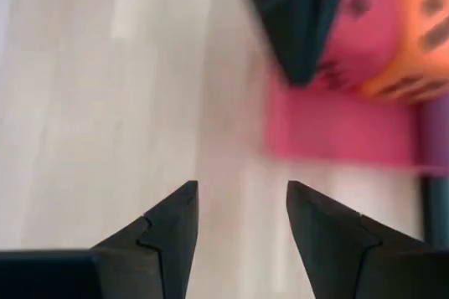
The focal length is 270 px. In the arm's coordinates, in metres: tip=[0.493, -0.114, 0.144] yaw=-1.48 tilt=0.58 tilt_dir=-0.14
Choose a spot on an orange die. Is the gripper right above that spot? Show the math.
Orange die: at (427, 43)
Going straight down, the gripper lands at: (208, 197)
Offset right in the picture ≈ 0.171 m
Offset up in the picture ≈ 0.124 m
Picture right, in the arm's axes = (cos(yaw), sin(yaw)) = (cos(-1.48), sin(-1.48)) = (0.091, -0.996)
Picture up, in the arm's axes = (-sin(yaw), cos(yaw)) = (0.996, 0.091)
Move = offset right × picture right + offset up × picture up = 0.171 × (0.091, -0.996) + 0.124 × (0.996, 0.091) = (0.139, -0.159) m
New position = tip + move = (0.493, -0.114) + (0.139, -0.159) = (0.632, -0.273) m
Length of the move = √(0.139² + (-0.159)²) = 0.211 m
Lined up (within 0.02 m)? 0.211 ≥ 0.02, so no
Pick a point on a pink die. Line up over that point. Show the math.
Pink die: at (356, 28)
Going straight down, the gripper lands at: (208, 197)
Offset right in the picture ≈ 0.106 m
Offset up in the picture ≈ 0.131 m
Picture right, in the arm's axes = (cos(yaw), sin(yaw)) = (cos(-1.48), sin(-1.48)) = (0.091, -0.996)
Picture up, in the arm's axes = (-sin(yaw), cos(yaw)) = (0.996, 0.091)
Move = offset right × picture right + offset up × picture up = 0.106 × (0.091, -0.996) + 0.131 × (0.996, 0.091) = (0.140, -0.094) m
New position = tip + move = (0.493, -0.114) + (0.140, -0.094) = (0.633, -0.208) m
Length of the move = √(0.140² + (-0.094)²) = 0.169 m
Lined up already (within 0.02 m)? 0.169 ≥ 0.02, so no
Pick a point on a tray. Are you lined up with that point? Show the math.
Tray: at (339, 123)
Going straight down, the gripper lands at: (208, 197)
Offset right in the picture ≈ 0.140 m
Offset up in the picture ≈ 0.079 m
Picture right, in the arm's axes = (cos(yaw), sin(yaw)) = (cos(-1.48), sin(-1.48)) = (0.091, -0.996)
Picture up, in the arm's axes = (-sin(yaw), cos(yaw)) = (0.996, 0.091)
Move = offset right × picture right + offset up × picture up = 0.140 × (0.091, -0.996) + 0.079 × (0.996, 0.091) = (0.091, -0.132) m
New position = tip + move = (0.493, -0.114) + (0.091, -0.132) = (0.584, -0.246) m
Length of the move = √(0.091² + (-0.132)²) = 0.160 m
Lined up (within 0.02 m)? 0.160 ≥ 0.02, so no
